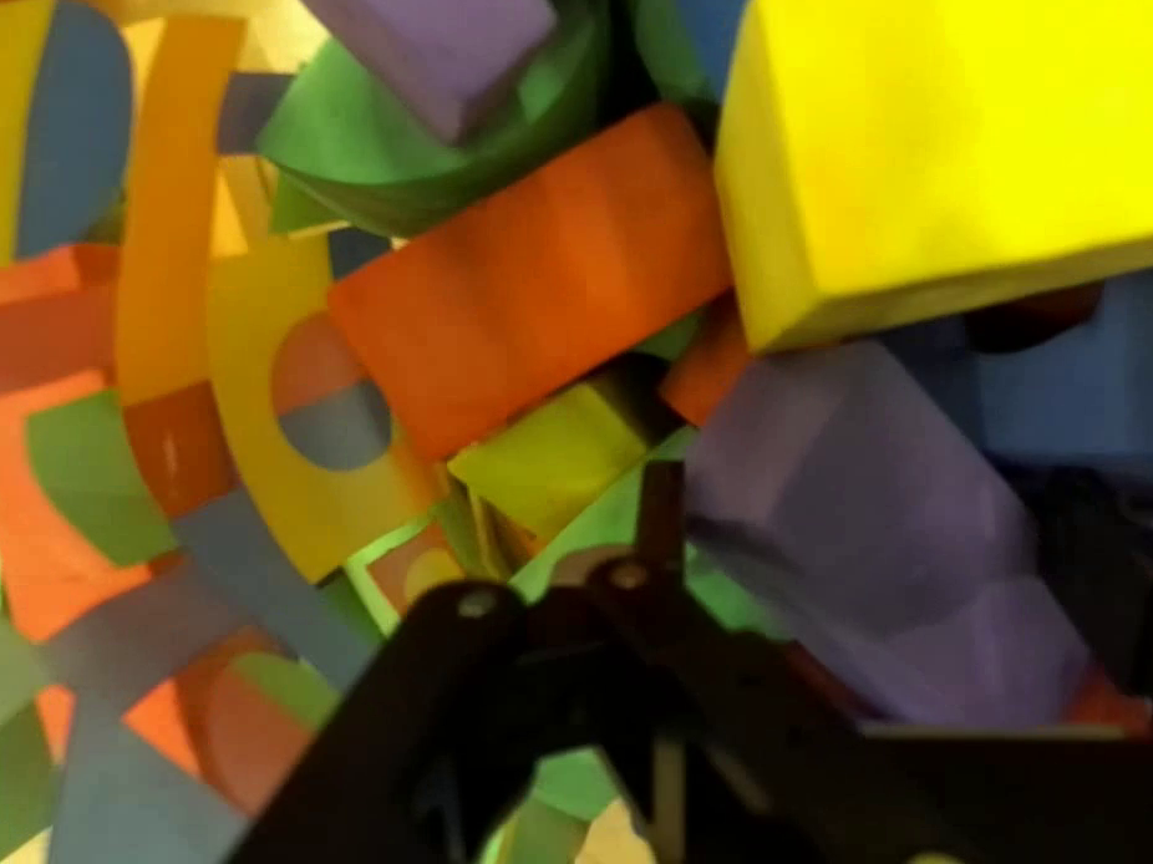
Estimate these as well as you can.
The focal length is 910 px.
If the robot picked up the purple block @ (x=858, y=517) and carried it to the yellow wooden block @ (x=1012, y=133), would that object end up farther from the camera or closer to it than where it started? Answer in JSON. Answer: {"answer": "closer"}
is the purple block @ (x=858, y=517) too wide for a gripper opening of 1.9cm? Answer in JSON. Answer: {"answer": true}
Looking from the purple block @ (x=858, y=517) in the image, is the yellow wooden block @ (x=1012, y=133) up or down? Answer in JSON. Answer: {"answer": "up"}
